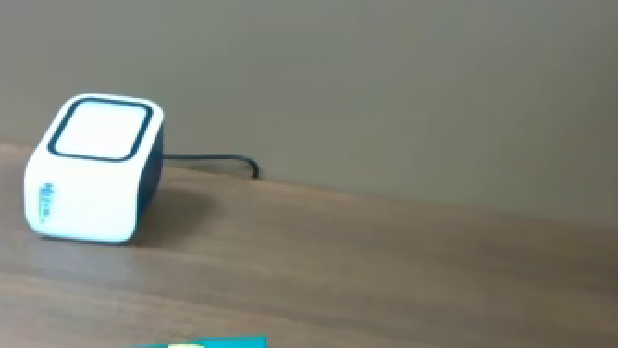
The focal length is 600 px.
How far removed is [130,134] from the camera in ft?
1.701

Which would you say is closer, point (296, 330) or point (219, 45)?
point (296, 330)

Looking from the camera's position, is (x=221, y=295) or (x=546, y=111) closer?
(x=221, y=295)

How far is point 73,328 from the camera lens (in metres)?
0.392

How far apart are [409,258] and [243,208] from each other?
167 millimetres

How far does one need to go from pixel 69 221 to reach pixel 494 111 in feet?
1.309

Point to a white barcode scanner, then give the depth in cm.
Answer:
(91, 169), 48.2 cm

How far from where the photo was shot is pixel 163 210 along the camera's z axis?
56.1 centimetres

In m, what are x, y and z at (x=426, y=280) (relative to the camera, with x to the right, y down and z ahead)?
(0.098, 0.088, 0.488)

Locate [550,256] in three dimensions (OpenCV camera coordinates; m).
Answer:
(0.227, 0.077, 0.547)

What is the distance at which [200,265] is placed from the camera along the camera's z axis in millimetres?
478

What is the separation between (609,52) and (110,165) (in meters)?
0.456

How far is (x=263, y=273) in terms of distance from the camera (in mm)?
477

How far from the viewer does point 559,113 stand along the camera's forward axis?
1.897 feet

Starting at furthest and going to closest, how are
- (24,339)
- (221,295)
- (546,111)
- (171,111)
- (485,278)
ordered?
(171,111), (546,111), (485,278), (221,295), (24,339)

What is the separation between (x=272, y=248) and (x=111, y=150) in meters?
0.154

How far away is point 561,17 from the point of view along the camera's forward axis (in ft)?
1.787

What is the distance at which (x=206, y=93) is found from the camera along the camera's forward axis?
24.43 inches
